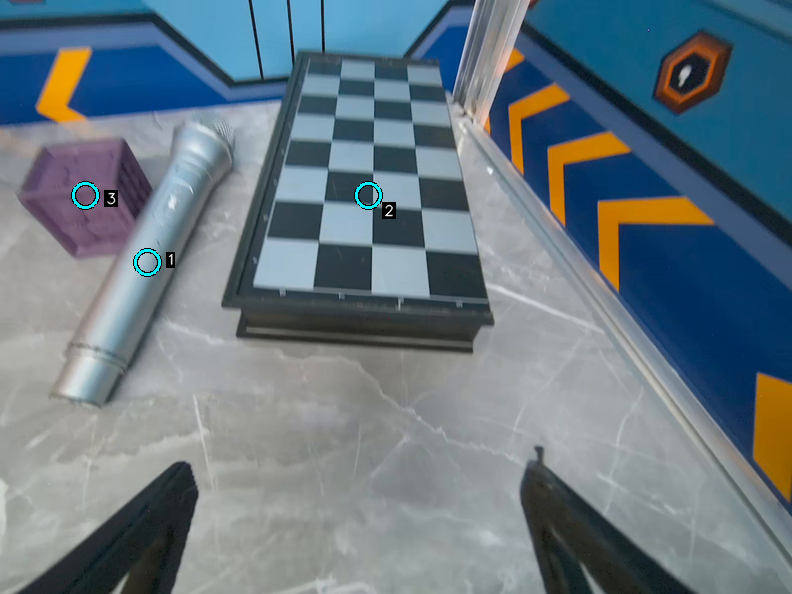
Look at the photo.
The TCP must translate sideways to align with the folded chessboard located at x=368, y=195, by 0.7 centimetres right.
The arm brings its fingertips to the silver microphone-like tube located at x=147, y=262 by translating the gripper 13.6 centimetres left, 0.8 centimetres up and 13.6 centimetres forward.
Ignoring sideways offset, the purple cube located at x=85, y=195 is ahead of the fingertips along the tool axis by 15.8 centimetres.
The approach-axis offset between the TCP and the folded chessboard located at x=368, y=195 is 18.3 centimetres.
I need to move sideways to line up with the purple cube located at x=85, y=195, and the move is 18.0 centimetres left.
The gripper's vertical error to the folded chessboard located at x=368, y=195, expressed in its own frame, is 3.8 centimetres up.
